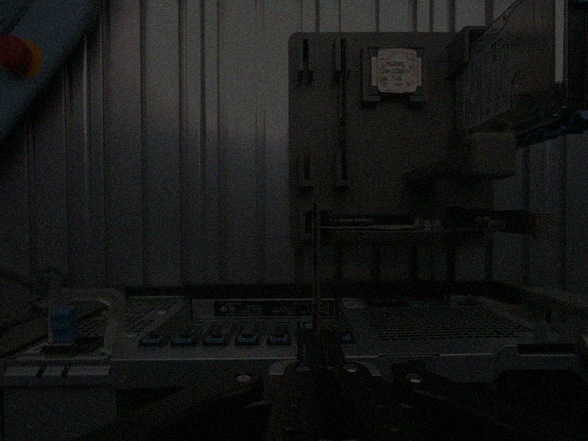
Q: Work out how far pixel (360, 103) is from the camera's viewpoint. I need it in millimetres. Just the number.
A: 363
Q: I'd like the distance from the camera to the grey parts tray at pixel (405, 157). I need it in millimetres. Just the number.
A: 365
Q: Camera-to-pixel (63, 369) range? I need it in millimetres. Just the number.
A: 210
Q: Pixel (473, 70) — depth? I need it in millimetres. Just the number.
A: 322
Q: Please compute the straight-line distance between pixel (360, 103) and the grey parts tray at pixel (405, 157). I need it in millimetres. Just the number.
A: 71
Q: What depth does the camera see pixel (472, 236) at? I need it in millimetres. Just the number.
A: 376
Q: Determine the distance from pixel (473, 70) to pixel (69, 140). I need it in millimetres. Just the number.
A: 399
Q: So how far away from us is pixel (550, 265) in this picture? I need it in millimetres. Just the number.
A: 378
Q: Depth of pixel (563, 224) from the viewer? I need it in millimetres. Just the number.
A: 378
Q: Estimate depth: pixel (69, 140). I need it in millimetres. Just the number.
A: 370
